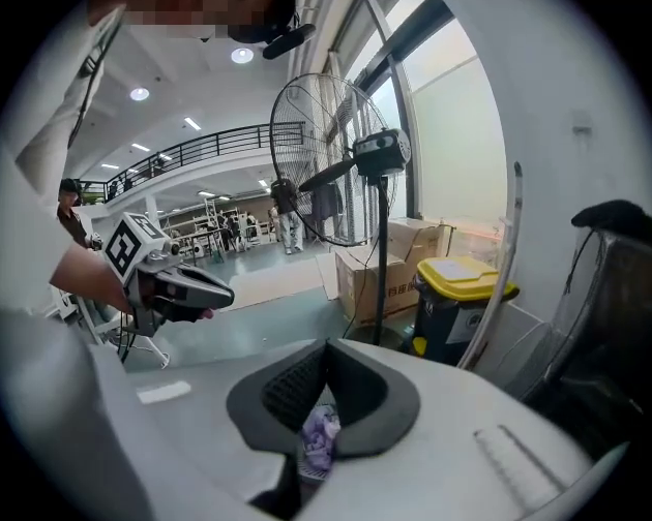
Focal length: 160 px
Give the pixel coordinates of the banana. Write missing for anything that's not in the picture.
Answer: missing
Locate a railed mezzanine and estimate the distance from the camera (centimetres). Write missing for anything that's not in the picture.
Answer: 202,152, 325 centimeters
